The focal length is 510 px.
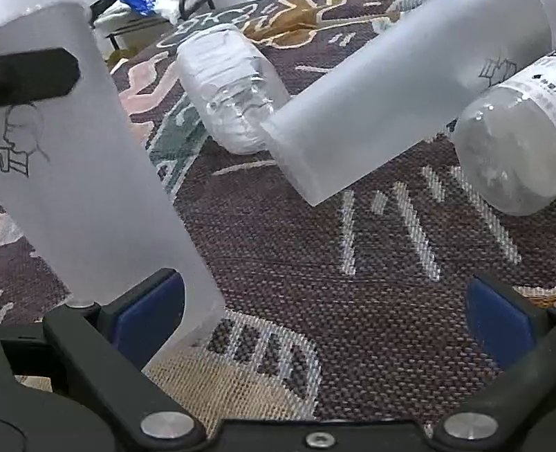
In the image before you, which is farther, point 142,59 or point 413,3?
point 142,59

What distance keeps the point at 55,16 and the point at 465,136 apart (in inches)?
7.35

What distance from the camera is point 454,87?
0.271 meters

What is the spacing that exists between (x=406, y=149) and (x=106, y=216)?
17.3cm

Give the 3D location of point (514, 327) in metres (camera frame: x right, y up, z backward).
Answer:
(0.049, -0.023, -0.100)

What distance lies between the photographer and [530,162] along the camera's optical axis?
0.678 ft

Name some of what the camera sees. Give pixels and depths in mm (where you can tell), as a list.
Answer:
- patterned tablecloth (445, 285): 222 mm
- crushed clear bottle (230, 91)

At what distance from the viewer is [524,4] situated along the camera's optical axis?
262 millimetres

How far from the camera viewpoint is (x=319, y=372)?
0.214 metres

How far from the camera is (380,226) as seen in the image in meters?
0.265

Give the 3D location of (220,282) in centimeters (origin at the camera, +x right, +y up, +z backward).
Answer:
(-3.0, -3.1, -27.4)

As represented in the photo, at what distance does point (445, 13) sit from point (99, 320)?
26.2cm

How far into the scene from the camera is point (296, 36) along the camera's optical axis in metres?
0.480

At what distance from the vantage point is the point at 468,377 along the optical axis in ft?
0.604

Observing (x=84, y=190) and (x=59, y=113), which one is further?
(x=84, y=190)

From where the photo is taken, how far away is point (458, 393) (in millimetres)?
181

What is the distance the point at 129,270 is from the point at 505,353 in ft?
0.546

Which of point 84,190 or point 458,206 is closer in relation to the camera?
point 84,190
